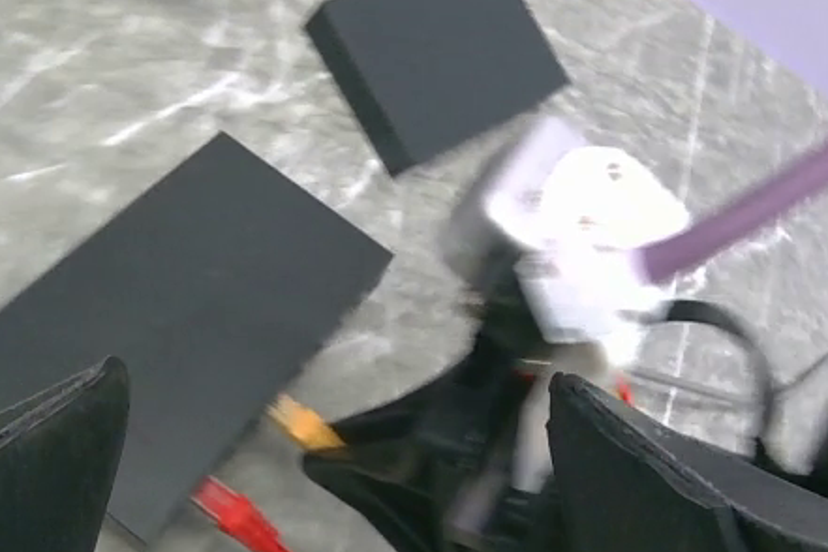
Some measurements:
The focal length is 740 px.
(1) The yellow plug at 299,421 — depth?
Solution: roughly 11.2 in
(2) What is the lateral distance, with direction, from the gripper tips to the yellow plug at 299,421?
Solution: left 0.8 in
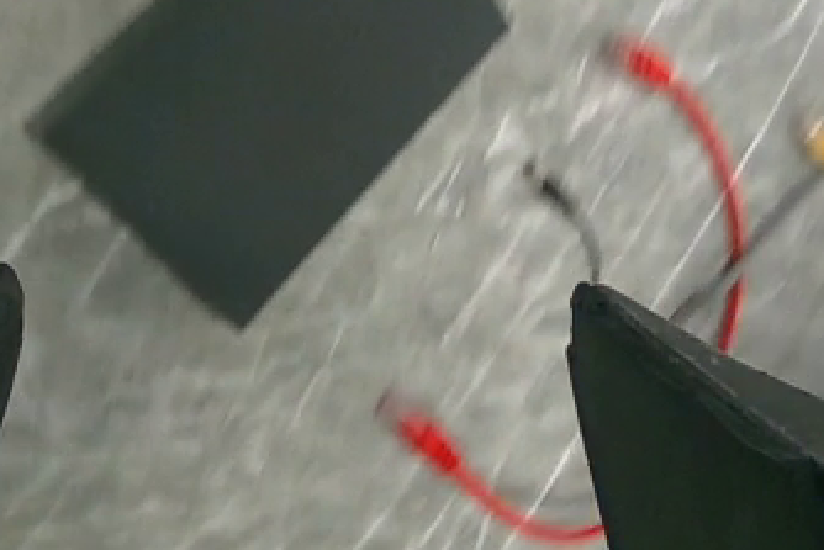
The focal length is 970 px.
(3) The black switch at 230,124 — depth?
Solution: roughly 12.6 in
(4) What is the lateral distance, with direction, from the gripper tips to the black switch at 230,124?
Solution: left 1.1 in
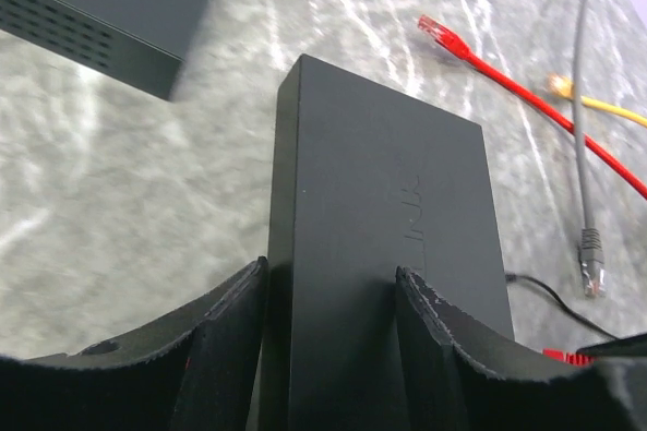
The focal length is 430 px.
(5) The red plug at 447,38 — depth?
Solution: roughly 10.4 in
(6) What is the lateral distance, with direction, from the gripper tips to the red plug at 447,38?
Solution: right 2.6 in
